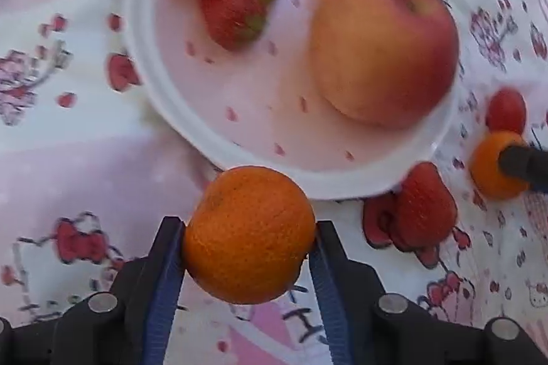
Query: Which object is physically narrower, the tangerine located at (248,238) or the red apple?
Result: The tangerine.
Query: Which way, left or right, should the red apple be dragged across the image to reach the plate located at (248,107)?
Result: Left.
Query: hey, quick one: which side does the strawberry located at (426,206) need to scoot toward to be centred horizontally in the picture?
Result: Left.
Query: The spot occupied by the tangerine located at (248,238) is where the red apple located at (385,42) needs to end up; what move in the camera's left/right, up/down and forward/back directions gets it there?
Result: Left 5.9 cm, down 6.6 cm, back 5.7 cm.
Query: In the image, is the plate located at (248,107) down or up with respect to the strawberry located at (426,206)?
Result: Up.
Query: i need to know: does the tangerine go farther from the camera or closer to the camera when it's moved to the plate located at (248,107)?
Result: Farther.
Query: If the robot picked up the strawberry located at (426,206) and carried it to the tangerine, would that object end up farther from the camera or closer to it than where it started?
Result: Closer.
